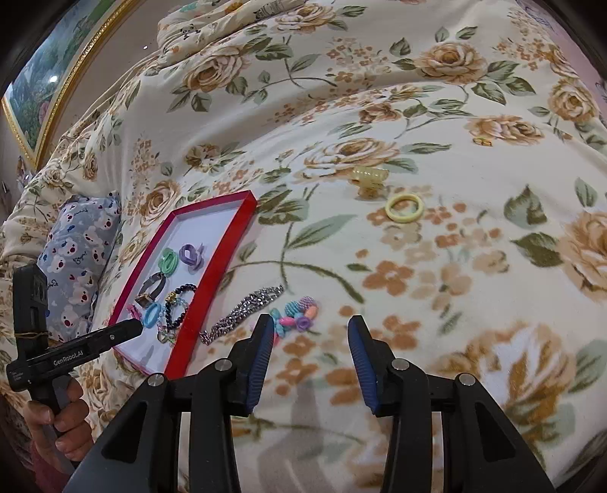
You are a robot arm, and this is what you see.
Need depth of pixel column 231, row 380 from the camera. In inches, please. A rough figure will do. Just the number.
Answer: 3
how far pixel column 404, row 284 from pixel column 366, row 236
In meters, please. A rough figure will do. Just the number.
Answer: 0.07
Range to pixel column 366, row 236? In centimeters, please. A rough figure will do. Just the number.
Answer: 22
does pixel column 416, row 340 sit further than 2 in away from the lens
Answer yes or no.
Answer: Yes
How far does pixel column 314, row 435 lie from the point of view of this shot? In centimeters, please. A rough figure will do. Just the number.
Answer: 12
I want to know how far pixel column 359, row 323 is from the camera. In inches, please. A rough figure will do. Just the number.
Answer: 4
